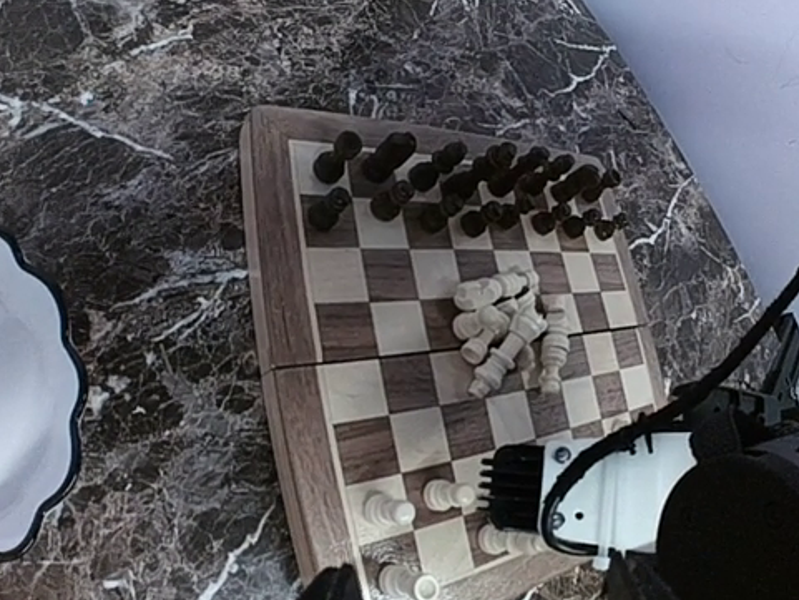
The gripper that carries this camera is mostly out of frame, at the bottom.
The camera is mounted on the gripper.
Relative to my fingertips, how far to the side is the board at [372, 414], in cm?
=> Left: 5.1 centimetres
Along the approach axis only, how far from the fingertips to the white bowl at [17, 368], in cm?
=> 9.6 centimetres
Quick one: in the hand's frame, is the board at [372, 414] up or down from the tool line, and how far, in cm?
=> Down: 7.9 centimetres
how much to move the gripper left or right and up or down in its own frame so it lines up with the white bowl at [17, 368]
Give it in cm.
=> Left: 19.7 centimetres, down: 2.1 centimetres
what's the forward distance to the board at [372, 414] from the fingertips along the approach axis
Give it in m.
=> 0.160 metres
